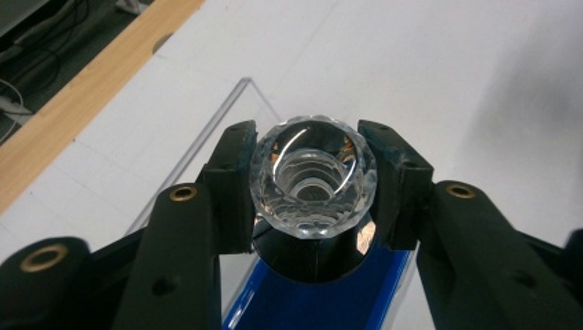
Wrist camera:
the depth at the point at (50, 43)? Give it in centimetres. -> 144.4 cm.
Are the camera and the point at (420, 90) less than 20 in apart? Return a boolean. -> True
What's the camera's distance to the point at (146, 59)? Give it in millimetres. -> 343 mm.
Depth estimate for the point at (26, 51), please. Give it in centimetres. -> 143.4 cm.
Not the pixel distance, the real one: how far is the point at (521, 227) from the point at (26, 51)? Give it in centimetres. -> 198.4 cm.
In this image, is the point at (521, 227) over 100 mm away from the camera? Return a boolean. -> True
